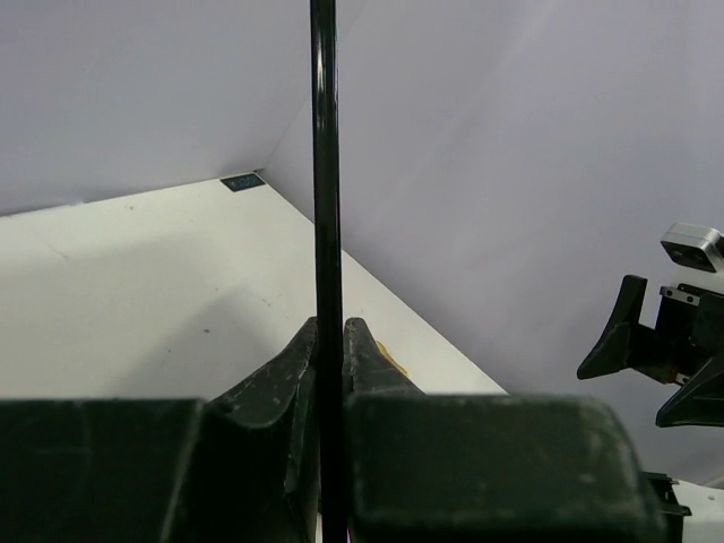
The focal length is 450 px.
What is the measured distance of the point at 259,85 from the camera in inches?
26.37

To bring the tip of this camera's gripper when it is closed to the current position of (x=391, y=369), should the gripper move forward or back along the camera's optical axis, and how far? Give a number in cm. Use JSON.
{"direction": "back", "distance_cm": 5.2}

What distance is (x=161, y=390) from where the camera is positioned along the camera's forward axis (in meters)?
0.42

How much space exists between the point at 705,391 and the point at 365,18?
2.349ft

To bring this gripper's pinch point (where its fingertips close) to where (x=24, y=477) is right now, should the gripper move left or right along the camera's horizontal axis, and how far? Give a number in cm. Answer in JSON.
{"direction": "left", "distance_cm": 1.8}

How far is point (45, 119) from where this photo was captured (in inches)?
16.29

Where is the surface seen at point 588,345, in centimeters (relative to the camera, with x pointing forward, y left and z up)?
(79.6, -42.5, -12.6)

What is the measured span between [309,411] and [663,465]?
1.01 meters

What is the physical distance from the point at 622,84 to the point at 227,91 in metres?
0.58

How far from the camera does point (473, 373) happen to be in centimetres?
80.4

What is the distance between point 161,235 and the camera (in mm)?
573

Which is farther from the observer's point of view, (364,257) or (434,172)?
(364,257)

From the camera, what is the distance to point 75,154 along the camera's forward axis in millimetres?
473

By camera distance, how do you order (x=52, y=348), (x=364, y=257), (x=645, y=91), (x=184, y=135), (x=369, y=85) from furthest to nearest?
(x=364, y=257) > (x=369, y=85) > (x=645, y=91) > (x=184, y=135) > (x=52, y=348)

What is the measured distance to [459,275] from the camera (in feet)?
2.74

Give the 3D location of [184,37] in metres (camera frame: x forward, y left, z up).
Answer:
(0.481, 0.184, 0.260)

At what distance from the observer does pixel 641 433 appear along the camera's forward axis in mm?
823

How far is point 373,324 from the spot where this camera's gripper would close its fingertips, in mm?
584

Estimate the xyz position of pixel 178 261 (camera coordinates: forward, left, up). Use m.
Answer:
(0.558, 0.221, 0.017)

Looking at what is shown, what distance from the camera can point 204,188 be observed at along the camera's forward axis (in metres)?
0.72

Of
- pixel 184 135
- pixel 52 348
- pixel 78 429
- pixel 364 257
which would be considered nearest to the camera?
pixel 78 429

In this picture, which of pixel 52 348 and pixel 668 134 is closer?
pixel 52 348

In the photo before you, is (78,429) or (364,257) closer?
(78,429)

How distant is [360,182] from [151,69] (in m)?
0.44

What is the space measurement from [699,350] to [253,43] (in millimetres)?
620

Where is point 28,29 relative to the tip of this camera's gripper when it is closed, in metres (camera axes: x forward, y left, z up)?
(0.196, 0.249, 0.210)

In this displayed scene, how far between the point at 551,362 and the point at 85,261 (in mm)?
773
